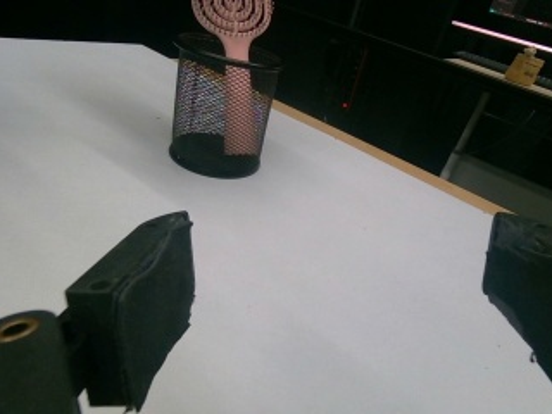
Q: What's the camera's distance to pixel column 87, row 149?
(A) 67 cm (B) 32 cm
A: (B)
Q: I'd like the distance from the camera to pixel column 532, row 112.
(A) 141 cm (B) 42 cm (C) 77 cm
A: (A)
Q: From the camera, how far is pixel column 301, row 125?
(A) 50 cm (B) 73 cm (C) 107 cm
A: (A)
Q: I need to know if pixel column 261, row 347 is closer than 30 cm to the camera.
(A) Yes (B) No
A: (A)
